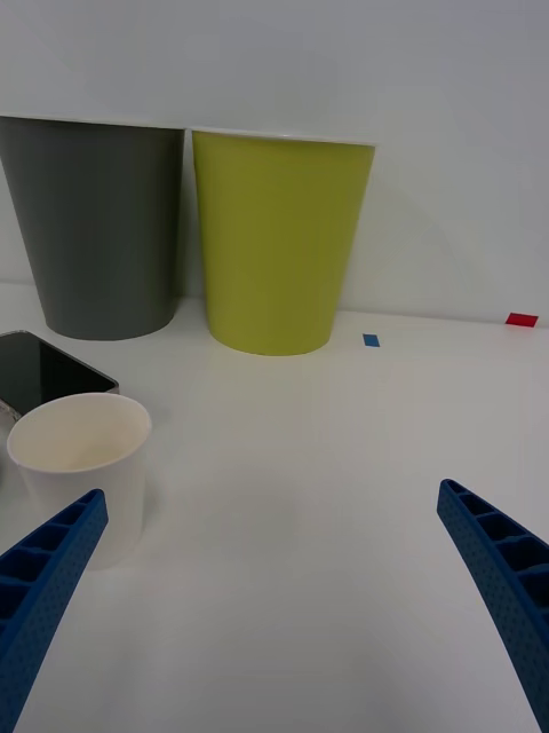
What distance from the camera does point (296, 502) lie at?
0.319 metres

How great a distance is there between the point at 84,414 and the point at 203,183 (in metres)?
0.288

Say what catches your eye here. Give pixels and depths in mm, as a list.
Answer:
- gray bin [102, 229]: 456 mm

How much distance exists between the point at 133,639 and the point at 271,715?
0.077 meters

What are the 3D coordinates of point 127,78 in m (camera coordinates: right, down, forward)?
(-0.179, -0.355, 0.546)

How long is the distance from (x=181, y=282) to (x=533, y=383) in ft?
1.571

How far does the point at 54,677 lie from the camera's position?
0.207m

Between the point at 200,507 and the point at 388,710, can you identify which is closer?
the point at 388,710

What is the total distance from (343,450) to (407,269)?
1.208 ft

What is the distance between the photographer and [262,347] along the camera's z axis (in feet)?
1.698

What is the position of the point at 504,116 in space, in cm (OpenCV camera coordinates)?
(28.4, -30.7, 54.3)

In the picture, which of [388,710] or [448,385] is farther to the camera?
[448,385]

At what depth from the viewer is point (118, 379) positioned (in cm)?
44.8

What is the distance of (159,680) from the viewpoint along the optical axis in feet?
0.686

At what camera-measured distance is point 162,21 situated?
0.516 m

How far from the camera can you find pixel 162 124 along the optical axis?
569 millimetres

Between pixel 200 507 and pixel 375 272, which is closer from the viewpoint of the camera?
pixel 200 507

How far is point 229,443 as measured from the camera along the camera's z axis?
37.2 centimetres
